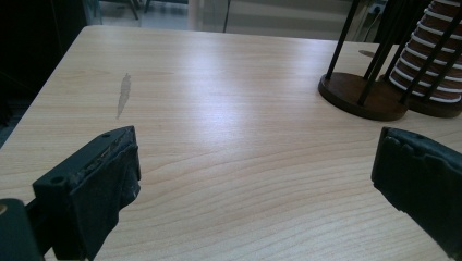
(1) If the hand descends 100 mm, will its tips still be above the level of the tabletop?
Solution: no
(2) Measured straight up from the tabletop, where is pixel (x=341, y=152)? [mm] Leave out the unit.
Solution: 0
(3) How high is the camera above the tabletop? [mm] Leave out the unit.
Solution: 126
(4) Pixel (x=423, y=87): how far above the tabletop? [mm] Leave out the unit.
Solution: 29
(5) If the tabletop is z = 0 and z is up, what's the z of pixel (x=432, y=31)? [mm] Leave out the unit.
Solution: 89
